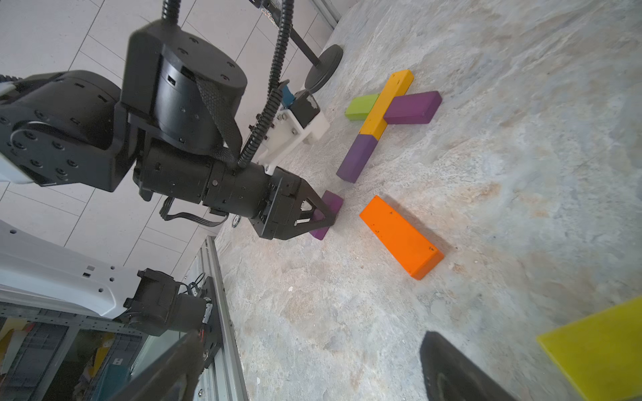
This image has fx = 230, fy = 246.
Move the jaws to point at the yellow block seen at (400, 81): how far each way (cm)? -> 11.5 right, 10.0 up
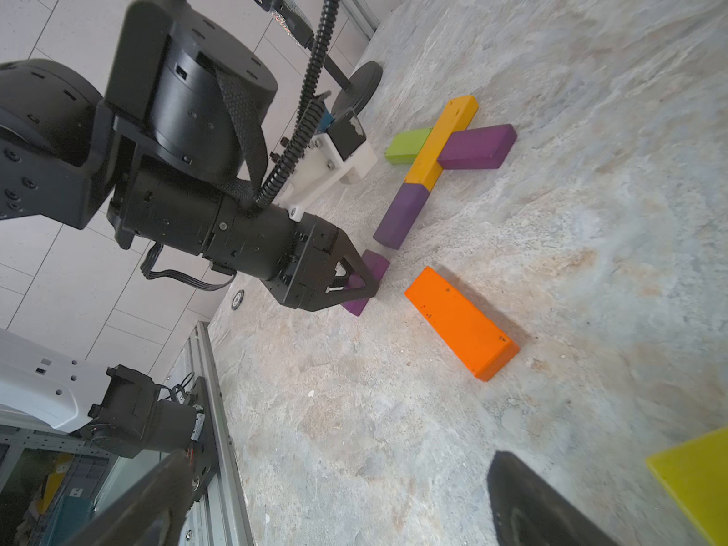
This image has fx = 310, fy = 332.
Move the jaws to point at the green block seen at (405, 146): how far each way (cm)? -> 7.2 right, 6.8 up
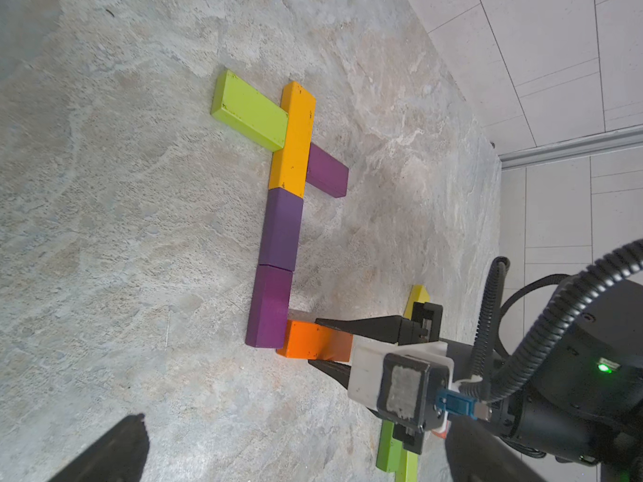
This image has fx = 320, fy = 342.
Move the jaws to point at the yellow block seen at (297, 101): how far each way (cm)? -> 0.1 left, 7.0 up
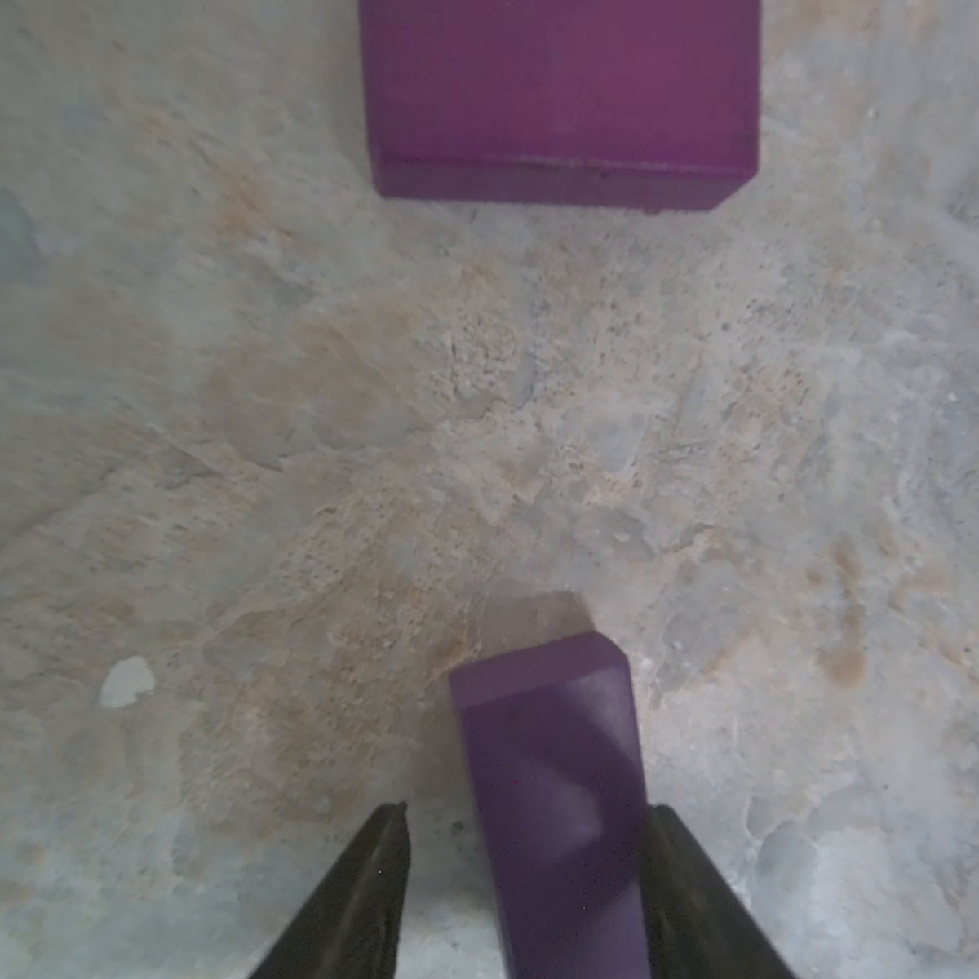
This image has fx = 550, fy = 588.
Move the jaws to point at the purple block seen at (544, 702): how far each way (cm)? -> 0.3 right, 2.5 up
